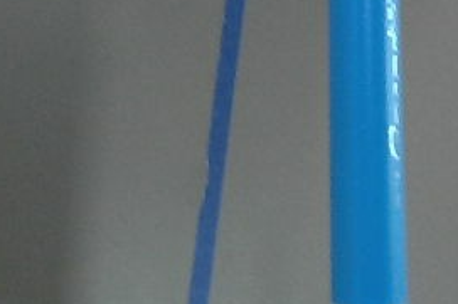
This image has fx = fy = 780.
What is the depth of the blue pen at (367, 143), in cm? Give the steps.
Real size ≈ 1.5 cm
Edge pixels: (330, 144), (403, 143)
Size in pixels = √((403 - 330)² + (144 - 143)²) = 73 px
Depth = focal length · real size / size in pixels = 780 · 1.5 / 73 = 16.0 cm
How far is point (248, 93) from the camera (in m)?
0.40
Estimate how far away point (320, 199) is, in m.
0.40
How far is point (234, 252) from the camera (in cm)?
39.6
